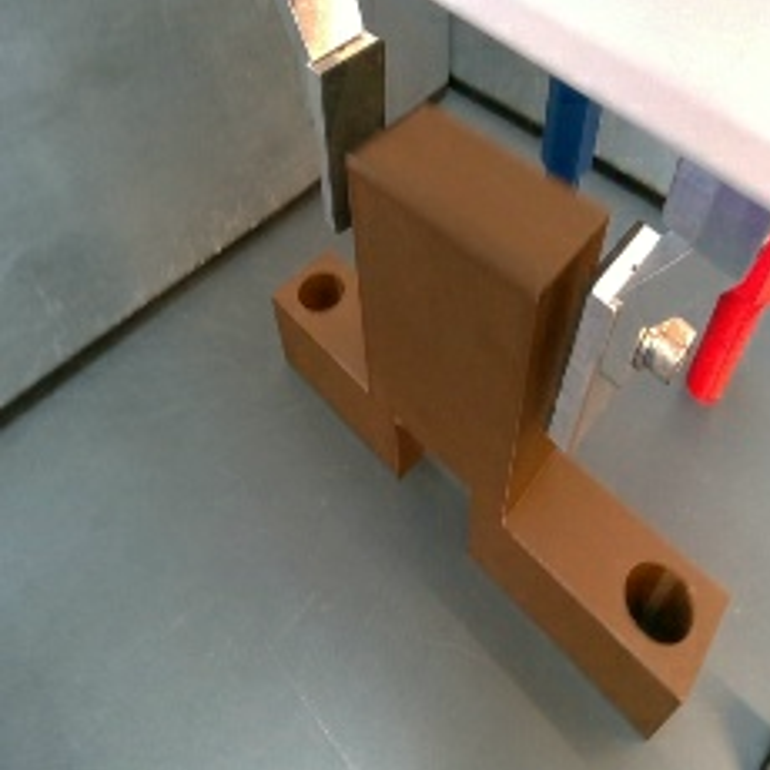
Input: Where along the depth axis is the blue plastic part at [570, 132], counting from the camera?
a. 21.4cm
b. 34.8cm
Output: a. 21.4cm
